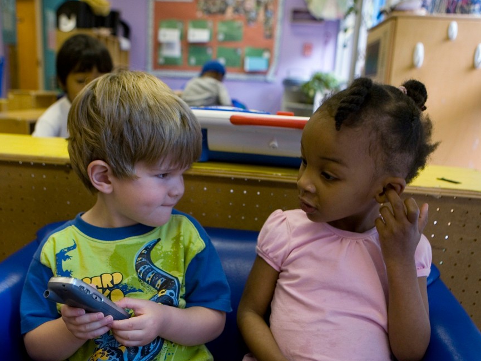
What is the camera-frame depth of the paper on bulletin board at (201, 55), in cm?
632.8
